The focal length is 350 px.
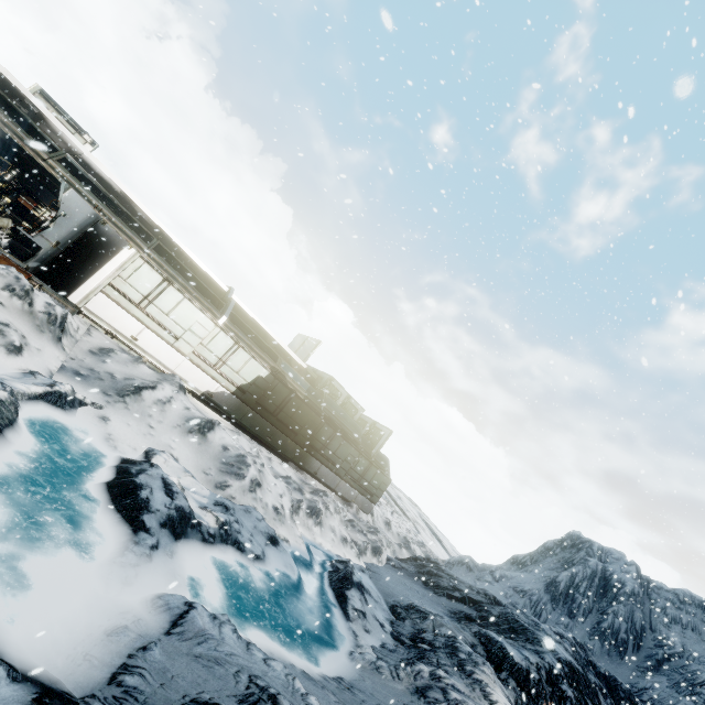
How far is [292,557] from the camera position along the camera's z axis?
378 inches

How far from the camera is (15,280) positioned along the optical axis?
851cm

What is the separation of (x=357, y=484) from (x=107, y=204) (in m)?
18.9

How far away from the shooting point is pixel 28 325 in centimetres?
834

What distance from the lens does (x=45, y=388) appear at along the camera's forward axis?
22.6 feet

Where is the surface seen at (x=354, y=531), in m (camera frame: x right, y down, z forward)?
(0.08, 8.25, 16.25)

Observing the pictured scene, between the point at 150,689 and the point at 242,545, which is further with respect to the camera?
the point at 242,545

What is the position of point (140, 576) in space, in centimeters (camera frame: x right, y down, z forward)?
(-277, 293, 460)

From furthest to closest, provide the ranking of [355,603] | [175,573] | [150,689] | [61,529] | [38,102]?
[38,102] > [355,603] > [175,573] > [61,529] > [150,689]

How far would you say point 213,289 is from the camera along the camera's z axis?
53.4ft

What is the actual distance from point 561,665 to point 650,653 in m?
20.8

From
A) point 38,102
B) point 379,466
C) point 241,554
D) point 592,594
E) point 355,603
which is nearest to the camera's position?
point 241,554

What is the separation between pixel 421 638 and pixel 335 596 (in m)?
2.54

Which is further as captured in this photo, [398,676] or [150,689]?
[398,676]

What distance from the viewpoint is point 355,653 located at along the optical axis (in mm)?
6820

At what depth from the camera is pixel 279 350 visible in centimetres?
1881

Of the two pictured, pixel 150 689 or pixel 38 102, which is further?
pixel 38 102

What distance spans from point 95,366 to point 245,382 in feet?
21.1

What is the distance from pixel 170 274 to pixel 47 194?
9.62 meters

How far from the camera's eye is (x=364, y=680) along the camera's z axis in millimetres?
6164

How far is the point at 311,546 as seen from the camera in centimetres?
1260

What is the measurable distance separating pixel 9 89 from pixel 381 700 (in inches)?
769

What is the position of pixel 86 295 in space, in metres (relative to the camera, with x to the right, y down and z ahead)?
(-9.04, -1.93, 11.98)
